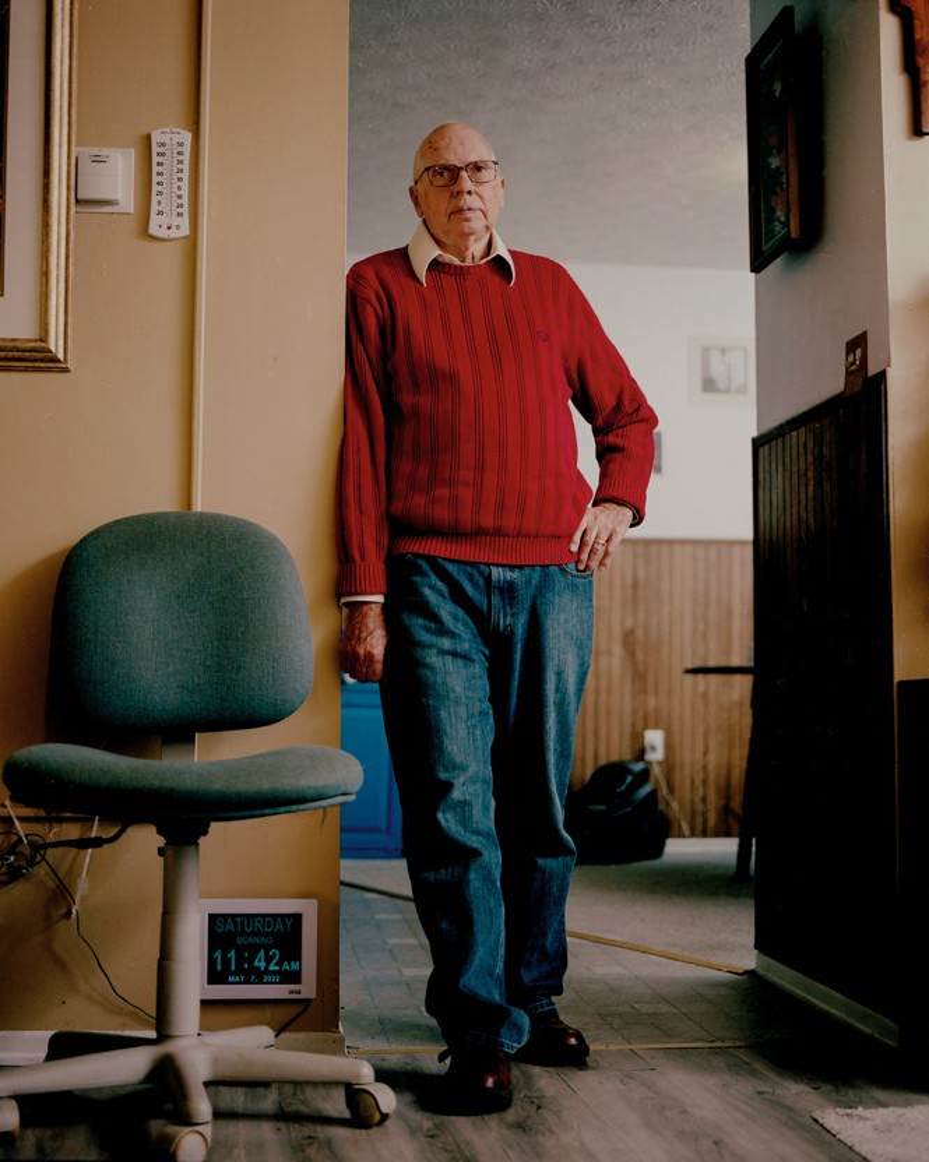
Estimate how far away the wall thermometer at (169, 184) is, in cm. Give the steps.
Opposite edges: (170, 128), (168, 240)
True size ≈ 19.3 cm
Apparent size = sqrt((170 - 168)^2 + (240 - 128)^2) = 112 px
Focal length ≈ 1120 px
Distance = focal length * true size / apparent size = 1120 * 19.3 / 112 = 193.0 cm
